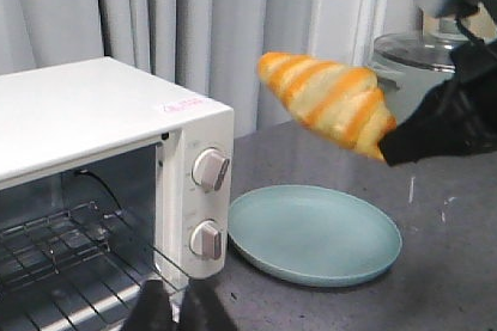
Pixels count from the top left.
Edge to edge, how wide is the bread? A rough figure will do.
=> 59 millimetres or so.
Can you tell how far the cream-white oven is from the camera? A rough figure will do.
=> I'd say 429 millimetres.
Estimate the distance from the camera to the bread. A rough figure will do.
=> Estimated at 465 millimetres.
